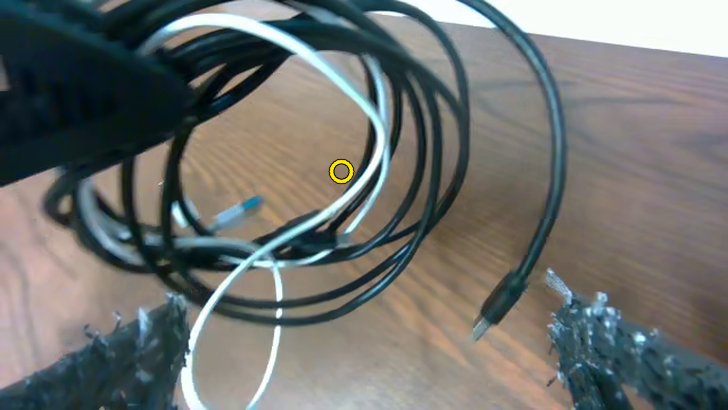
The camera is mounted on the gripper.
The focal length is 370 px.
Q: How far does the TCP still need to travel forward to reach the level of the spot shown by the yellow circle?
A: Something like 307 mm.
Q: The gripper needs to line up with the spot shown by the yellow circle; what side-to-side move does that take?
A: About 22 mm to the left.
